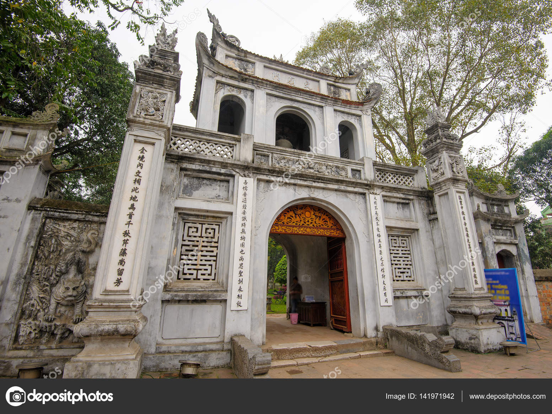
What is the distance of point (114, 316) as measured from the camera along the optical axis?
3695 millimetres

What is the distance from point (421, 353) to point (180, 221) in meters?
5.10

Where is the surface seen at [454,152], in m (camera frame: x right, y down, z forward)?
(4.73, -1.45, 7.23)

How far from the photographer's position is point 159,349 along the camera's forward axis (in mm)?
4496

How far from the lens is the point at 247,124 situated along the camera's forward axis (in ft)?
26.6

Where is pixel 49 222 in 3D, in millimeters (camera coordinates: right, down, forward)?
(-3851, 258, 4642)

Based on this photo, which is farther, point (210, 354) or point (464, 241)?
point (464, 241)

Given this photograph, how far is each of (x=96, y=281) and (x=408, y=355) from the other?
554 cm

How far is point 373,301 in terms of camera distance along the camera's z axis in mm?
6116

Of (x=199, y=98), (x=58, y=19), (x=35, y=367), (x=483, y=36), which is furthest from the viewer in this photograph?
(x=483, y=36)

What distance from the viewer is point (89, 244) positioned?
475 cm

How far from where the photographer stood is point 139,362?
3.92 meters

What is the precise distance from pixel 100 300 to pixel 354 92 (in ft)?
32.8

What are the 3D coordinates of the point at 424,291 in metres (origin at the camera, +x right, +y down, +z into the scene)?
(3.63, 2.07, 6.67)

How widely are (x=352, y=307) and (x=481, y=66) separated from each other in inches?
483

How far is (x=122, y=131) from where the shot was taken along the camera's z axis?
11557 mm

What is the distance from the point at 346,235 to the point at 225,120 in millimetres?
6430

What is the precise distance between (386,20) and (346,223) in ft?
39.7

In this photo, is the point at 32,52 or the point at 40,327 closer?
the point at 40,327

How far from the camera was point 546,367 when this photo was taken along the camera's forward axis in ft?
15.2

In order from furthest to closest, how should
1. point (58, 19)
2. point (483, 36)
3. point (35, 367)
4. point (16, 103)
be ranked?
1. point (483, 36)
2. point (16, 103)
3. point (58, 19)
4. point (35, 367)

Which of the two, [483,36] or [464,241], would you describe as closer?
[464,241]

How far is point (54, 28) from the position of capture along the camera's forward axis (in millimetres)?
5499
